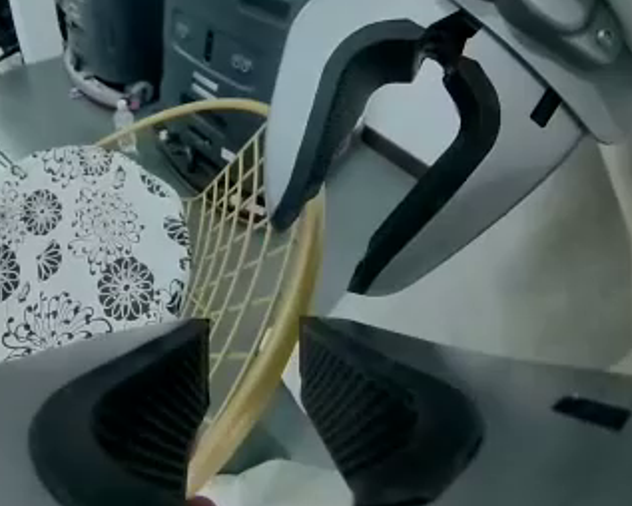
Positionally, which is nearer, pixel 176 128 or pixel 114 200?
pixel 114 200

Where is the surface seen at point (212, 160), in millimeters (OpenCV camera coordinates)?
(-339, -297, 918)

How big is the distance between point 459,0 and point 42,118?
1.503 m

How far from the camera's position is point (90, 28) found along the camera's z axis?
0.721m

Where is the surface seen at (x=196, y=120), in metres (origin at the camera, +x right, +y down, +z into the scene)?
(-0.358, -0.391, 0.797)

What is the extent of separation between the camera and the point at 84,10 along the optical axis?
0.667 meters

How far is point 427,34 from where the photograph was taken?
10.1 centimetres

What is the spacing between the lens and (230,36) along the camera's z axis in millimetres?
541

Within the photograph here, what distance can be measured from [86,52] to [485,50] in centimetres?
142.6

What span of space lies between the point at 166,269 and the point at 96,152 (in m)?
0.251

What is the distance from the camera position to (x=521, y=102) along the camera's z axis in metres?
0.104

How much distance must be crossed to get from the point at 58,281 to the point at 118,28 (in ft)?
3.155

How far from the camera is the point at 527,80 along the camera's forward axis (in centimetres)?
10.1

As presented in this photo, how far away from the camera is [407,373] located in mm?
59

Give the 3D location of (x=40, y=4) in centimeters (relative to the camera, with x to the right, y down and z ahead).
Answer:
(-134.7, -115.1, 75.5)

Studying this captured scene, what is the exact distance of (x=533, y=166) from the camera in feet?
0.364

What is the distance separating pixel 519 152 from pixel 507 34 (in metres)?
0.048

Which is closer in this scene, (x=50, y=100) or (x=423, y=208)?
(x=423, y=208)

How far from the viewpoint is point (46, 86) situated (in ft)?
3.085

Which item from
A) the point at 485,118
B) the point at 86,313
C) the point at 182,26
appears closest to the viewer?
the point at 485,118

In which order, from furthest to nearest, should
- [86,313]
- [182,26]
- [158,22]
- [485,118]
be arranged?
[158,22] → [182,26] → [86,313] → [485,118]

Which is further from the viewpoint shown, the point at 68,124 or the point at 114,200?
the point at 68,124

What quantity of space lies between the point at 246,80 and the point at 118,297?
0.553 meters
